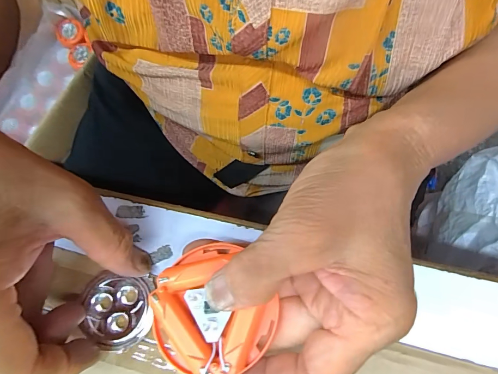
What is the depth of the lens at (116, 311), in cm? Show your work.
Endpoints: (110, 272), (110, 351)
True size ≈ 4.8 cm
Size in the image = 351 - 272 = 79 px
Focal length ≈ 320 px
Distance = focal length × true size / size in the image = 320 × 4.8 / 79 = 19.4 cm
